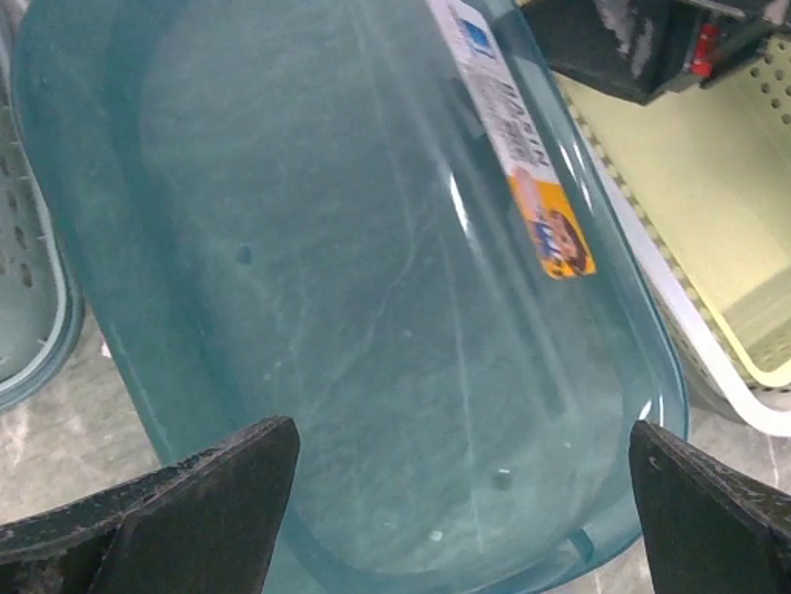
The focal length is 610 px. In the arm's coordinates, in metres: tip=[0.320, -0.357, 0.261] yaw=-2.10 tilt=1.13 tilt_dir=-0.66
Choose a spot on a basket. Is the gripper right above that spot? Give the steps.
Basket: at (39, 305)
Going straight down, the gripper lands at: (395, 480)
Offset right in the image ~ -0.204 m
Offset up in the image ~ 0.091 m
Image right, in the arm's axes = (cos(yaw), sin(yaw)) = (cos(-2.10), sin(-2.10)) = (-0.505, -0.863)
Image up, in the arm's axes = (-sin(yaw), cos(yaw)) = (0.863, -0.505)
Move = offset right * image right + offset up * image up = -0.204 * (-0.505, -0.863) + 0.091 * (0.863, -0.505) = (0.182, 0.130) m
Target = tip + move = (0.320, -0.357) + (0.182, 0.130) = (0.502, -0.227) m
Length of the move = sqrt(0.182**2 + 0.130**2) = 0.224 m
Lined up (within 0.02 m)? 0.224 >= 0.02, so no
